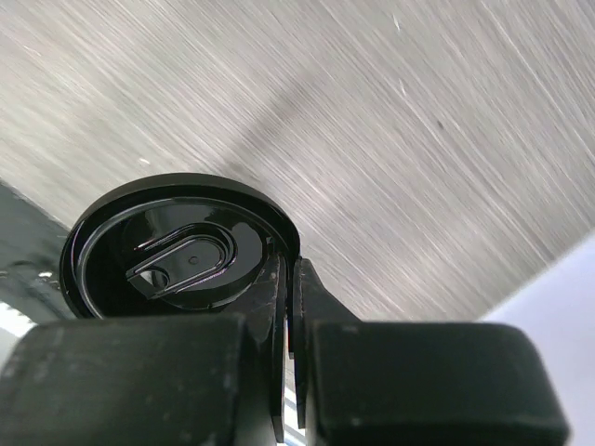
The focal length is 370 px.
how far away is the lid at pixel (177, 260) from the camera in this shot
(A) 14.9 cm (B) 7.2 cm (C) 30.9 cm (D) 64.1 cm
Answer: (A) 14.9 cm
how far away is the spot at pixel (423, 204) from the camera in this shot
(A) 23.8 cm (B) 33.8 cm
Answer: (B) 33.8 cm
how far away is the spot at pixel (387, 58) from the camera in this shot
(A) 7.4 cm (B) 14.7 cm (C) 57.9 cm (D) 29.2 cm
Answer: (D) 29.2 cm
how far away is the spot at pixel (155, 76) from the camera in this shot
(A) 42.4 cm (B) 28.7 cm
Answer: (B) 28.7 cm
how far away is the spot at pixel (232, 89) from the camera in this shot
(A) 29.3 cm (B) 110.5 cm (C) 214.4 cm (D) 56.9 cm
Answer: (A) 29.3 cm
how far away is the spot at pixel (580, 248) from the camera in this shot
(A) 17.3 cm (B) 36.5 cm
Answer: (B) 36.5 cm
Please compute the straight-line distance between the spot at pixel (423, 204) and the lid at pixel (177, 260).
(A) 5.7 cm (B) 25.4 cm (C) 12.0 cm
Answer: (B) 25.4 cm
